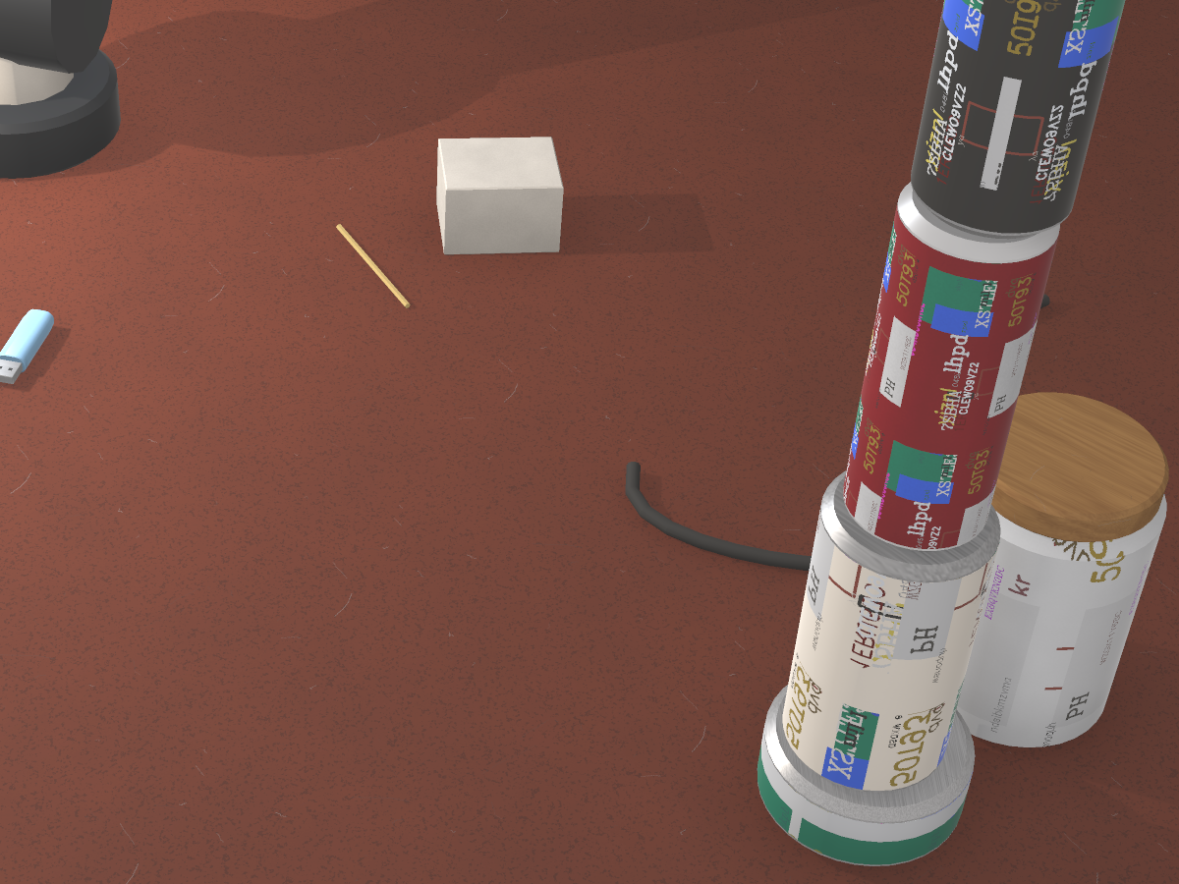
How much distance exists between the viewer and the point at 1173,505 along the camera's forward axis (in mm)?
1041

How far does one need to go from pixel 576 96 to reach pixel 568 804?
21.63 inches

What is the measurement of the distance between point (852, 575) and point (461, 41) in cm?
65.6

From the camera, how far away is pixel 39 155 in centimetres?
117.8

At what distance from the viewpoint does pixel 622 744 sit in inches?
35.44

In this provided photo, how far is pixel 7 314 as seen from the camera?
1094 mm

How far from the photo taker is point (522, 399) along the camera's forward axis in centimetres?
107.0

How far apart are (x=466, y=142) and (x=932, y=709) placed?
48.2cm

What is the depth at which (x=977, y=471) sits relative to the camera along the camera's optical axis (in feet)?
2.443

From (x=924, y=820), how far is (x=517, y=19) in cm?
68.6

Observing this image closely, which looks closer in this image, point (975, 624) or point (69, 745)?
point (975, 624)

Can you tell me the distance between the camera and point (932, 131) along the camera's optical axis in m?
0.676

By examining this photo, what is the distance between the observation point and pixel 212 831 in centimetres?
85.1

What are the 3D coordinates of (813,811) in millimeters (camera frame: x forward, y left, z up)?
(845, -88, -145)

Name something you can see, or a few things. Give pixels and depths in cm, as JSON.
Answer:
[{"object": "jar", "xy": [1063, 569], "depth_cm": 84.0}]

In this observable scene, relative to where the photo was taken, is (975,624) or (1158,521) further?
(1158,521)

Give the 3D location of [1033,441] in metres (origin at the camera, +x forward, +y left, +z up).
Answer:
(0.859, -0.177, 0.000)

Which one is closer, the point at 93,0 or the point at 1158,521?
the point at 1158,521
